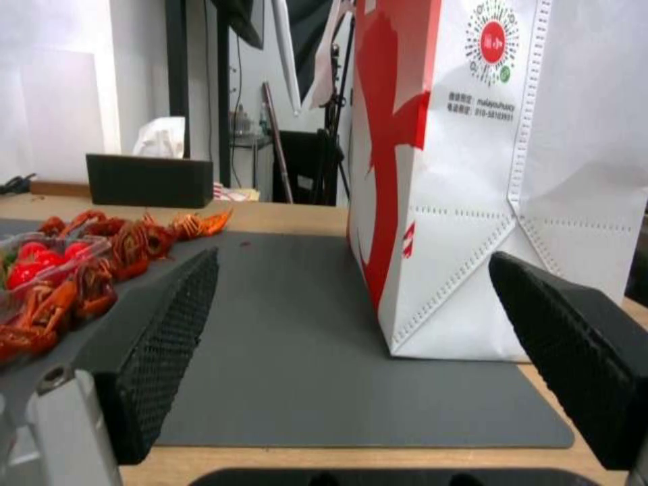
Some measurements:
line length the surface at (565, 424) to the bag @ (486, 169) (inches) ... 5.7
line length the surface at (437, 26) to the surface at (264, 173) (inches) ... 84.4
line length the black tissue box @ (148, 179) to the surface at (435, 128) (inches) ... 25.2
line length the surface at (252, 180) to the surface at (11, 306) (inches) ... 64.3
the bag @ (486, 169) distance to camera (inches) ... 9.9
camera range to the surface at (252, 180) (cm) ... 186.3
